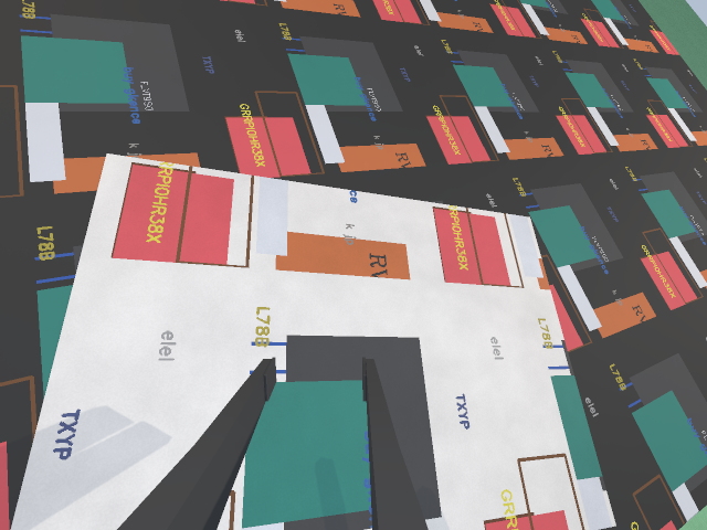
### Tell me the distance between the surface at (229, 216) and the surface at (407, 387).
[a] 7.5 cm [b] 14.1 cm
b

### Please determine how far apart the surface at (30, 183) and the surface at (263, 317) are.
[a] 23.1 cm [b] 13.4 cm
b

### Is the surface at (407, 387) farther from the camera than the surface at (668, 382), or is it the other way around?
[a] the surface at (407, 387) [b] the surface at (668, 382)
b

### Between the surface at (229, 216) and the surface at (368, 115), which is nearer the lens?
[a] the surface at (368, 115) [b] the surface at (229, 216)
b

